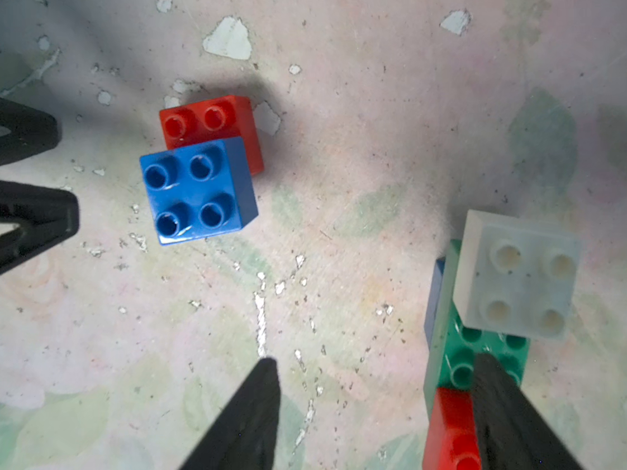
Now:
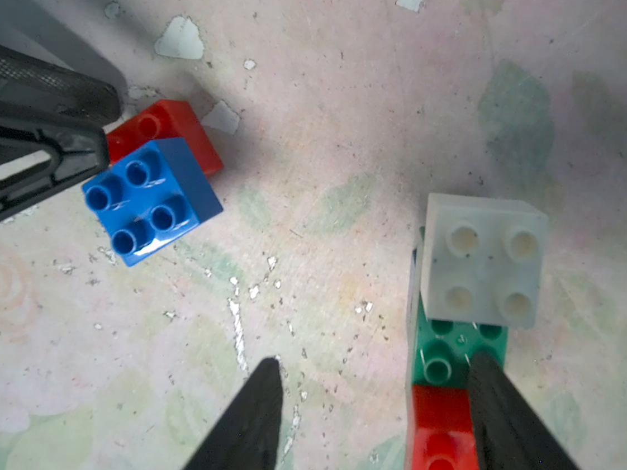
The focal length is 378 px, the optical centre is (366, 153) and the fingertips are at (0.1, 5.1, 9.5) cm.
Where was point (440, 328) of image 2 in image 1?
[469, 336]
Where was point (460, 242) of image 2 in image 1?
[503, 259]
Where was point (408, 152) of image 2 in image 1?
[440, 167]
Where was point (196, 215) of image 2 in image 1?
[239, 214]
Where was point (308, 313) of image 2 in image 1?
[331, 311]
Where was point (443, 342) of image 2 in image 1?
[470, 349]
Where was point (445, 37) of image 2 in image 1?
[484, 61]
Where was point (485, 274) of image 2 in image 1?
[522, 289]
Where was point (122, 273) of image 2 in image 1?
[151, 260]
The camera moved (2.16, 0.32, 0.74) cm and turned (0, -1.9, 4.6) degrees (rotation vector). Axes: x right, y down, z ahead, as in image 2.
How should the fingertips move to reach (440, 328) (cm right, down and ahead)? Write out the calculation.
Match in image 1: (469, 336)
Lens distortion: small
Corrected for the turn = (469, 336) rotated by (0, 1.9, -4.6) degrees = (497, 328)
Parallax in x = 497 - 440 = 57 px
Pixels from centre = 497 - 366 = 131 px
Depth = (focal length × move right - pixels from centre × move ahead) / parallax = (378 × 2.16 - 131 × 0.74) / 57 = (816.48 - 96.94) / 57 = 719.54 / 57 = 12.6 cm
Right of the camera ≈ 2.5 cm
Down from the camera ≈ 5.4 cm
Offset = (right, down, depth) - fingertips = (2.5, 5.4, 12.6) - (0.1, 5.1, 9.5) = (2.4, 0.3, 3.1) cm
Would closing now pinch that exact spot? no
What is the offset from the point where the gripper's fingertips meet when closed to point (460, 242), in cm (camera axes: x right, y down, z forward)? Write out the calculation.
Match in image 1: (503, 259)
Lens distortion: small
Corrected for the turn = (503, 259) rotated by (0, 1.9, -4.6) degrees = (526, 248)
Parallax in x = 526 - 460 = 66 px
Pixels from centre = 526 - 366 = 160 px
Depth = (focal length × move right - pixels from centre × move ahead) / parallax = (378 × 2.16 - 160 × 0.74) / 66 = (816.48 - 118.4) / 66 = 698.08 / 66 = 10.6 cm
Right of the camera ≈ 2.6 cm
Down from the camera ≈ 2.3 cm
Offset = (right, down, depth) - fingertips = (2.6, 2.3, 10.6) - (0.1, 5.1, 9.5) = (2.5, -2.8, 1.1) cm
Would closing now pinch that exact spot? no
